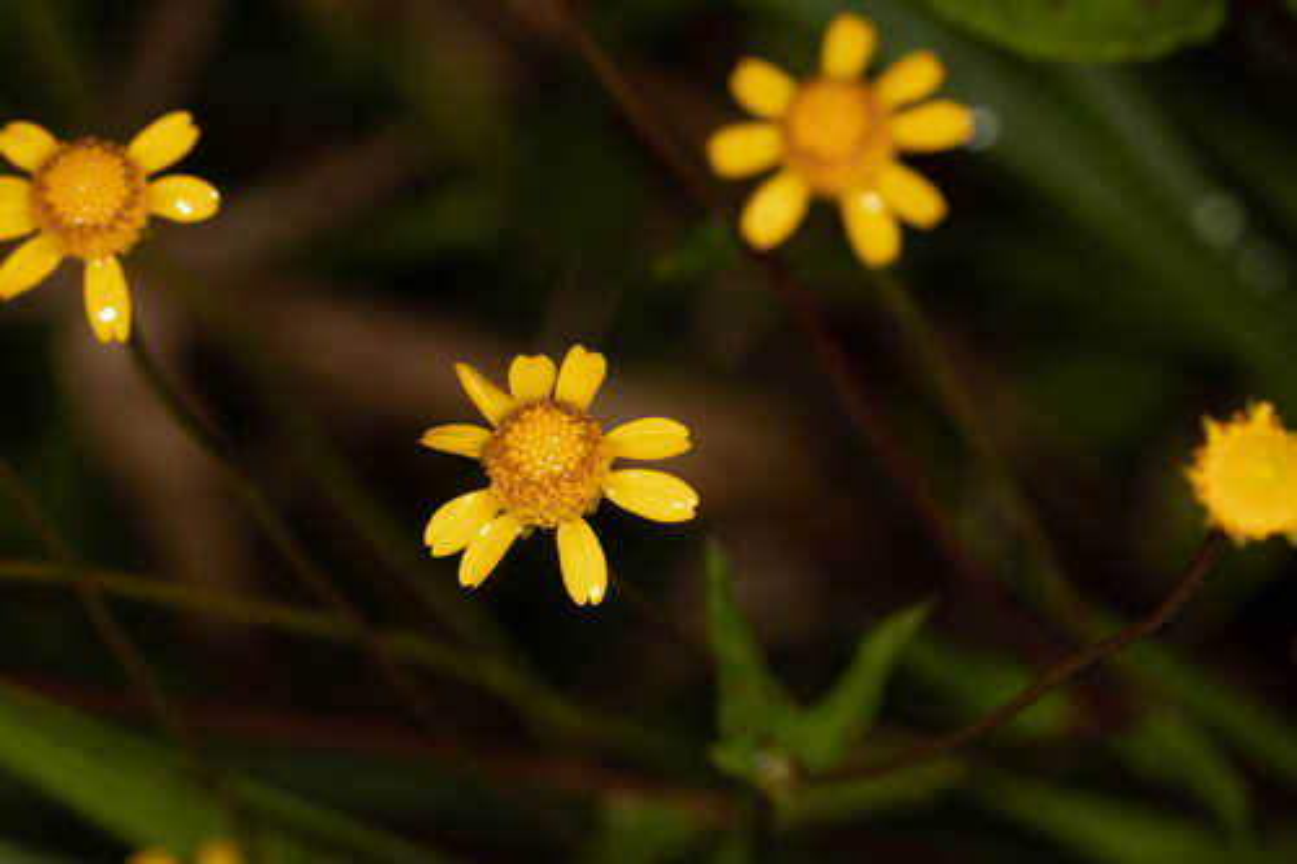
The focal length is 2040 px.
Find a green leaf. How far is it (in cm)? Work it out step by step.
Position in the image: (854, 694)
Endpoints: (802, 761), (922, 603)
Size in the image = √((922 − 802)² + (761 − 603)²) = 198 px
True size ≈ 1.1 cm
Depth = focal length × true size / size in the image = 2040 × 1.1 / 198 = 11.3 cm
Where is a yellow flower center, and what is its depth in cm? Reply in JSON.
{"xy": [546, 463], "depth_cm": 10.7}
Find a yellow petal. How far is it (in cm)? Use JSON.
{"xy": [652, 494], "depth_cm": 10.9}
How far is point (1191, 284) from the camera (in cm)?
14.5
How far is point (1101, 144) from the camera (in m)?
0.15
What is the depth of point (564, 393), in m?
0.11
